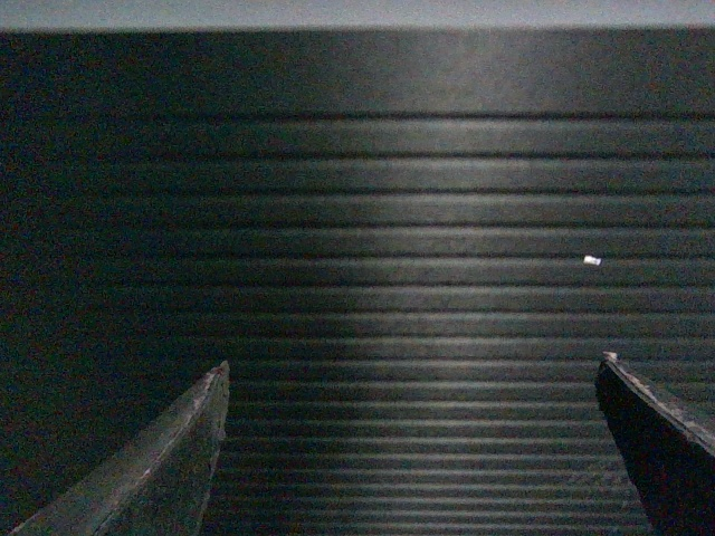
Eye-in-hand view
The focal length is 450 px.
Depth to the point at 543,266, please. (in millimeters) 299 mm
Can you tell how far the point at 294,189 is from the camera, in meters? 0.275 m
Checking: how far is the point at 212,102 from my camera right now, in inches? 9.8 in
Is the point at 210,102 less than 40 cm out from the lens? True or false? true
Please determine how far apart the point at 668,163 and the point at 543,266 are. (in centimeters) 9.2 cm
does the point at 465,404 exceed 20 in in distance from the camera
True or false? false
